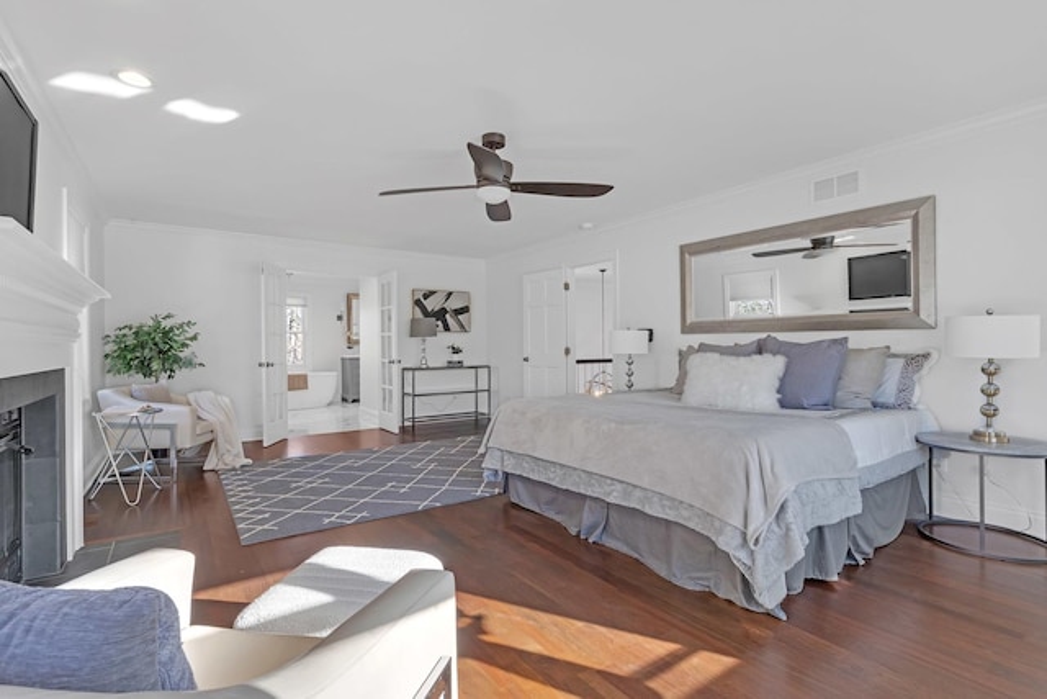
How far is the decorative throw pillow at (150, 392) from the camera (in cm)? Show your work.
Endpoints: (130, 392), (170, 392)
Real size ≈ 35.5 cm
Apparent size = 170 - 130 = 40 px
Focal length ≈ 540 px
Depth = focal length · real size / apparent size = 540 · 35.5 / 40 = 479.2 cm
